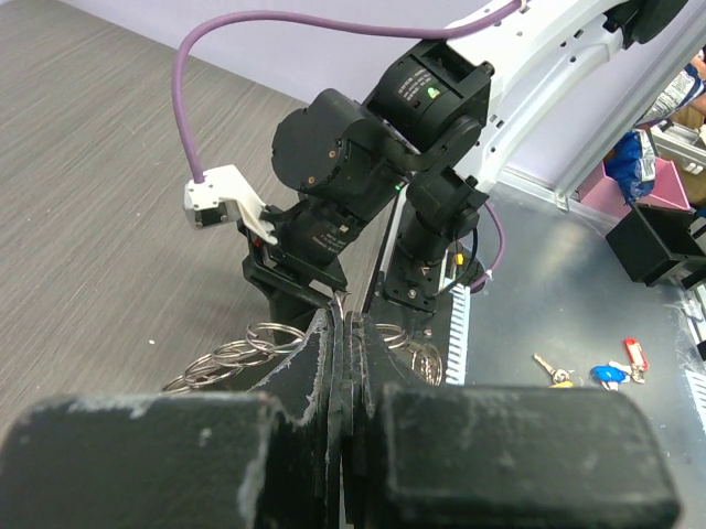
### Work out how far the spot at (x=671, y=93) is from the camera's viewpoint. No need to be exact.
I'd say 27 inches.

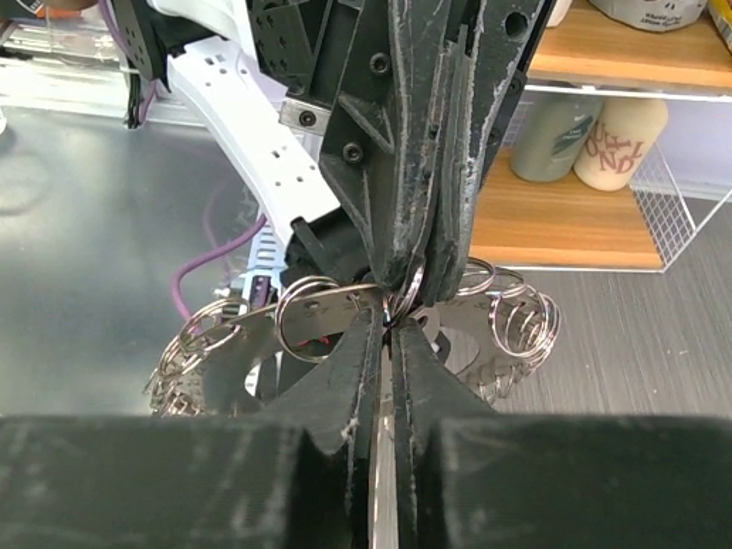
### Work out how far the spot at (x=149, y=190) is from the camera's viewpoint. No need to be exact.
I'd say 25 inches.

